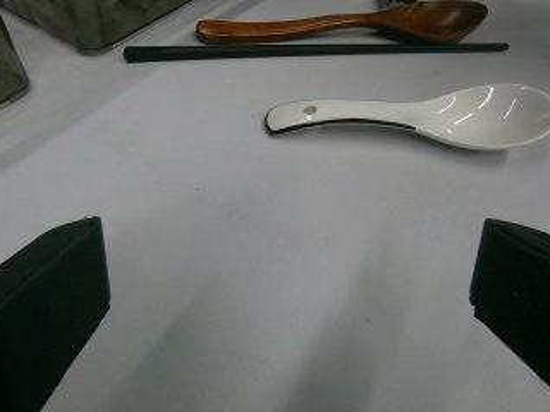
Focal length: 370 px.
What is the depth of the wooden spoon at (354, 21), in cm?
22.6
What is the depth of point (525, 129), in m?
0.174
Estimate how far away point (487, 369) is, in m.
0.123
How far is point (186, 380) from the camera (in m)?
0.112
